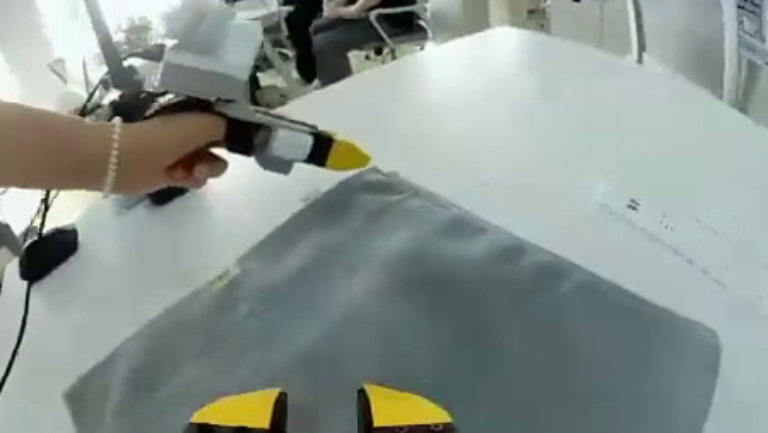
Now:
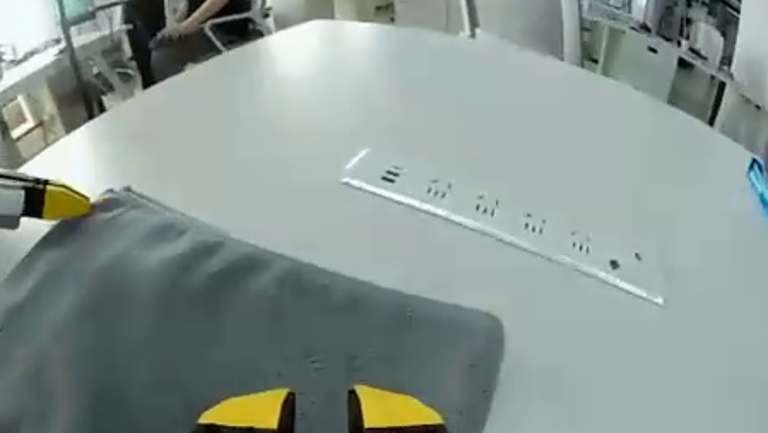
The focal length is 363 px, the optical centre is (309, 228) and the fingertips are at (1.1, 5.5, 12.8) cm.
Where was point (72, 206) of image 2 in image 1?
[357, 162]
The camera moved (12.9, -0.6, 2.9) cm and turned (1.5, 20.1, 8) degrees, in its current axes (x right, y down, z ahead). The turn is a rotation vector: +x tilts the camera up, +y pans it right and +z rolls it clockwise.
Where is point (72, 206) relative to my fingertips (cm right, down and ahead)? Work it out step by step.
In image 1: (357, 162)
Lens distortion: too large to triangulate
Depth by eye: about 26.5 cm
Right of the camera: about -20.5 cm
Down from the camera: about -1.9 cm
Offset = (right, down, depth) - fingertips = (-20.5, -1.9, 26.5) - (1.1, 5.5, 12.8) = (-21.6, -7.4, 13.7) cm
Between the fingers? no
